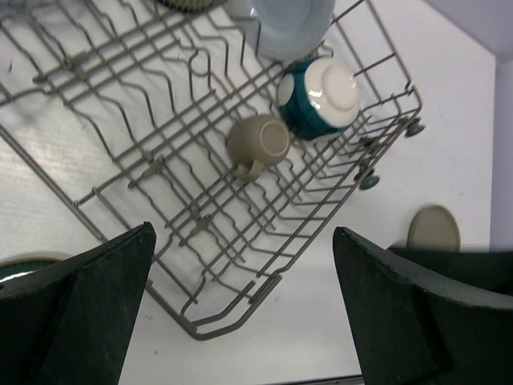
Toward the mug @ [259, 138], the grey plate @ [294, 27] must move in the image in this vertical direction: down.
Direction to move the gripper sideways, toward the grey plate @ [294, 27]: right.
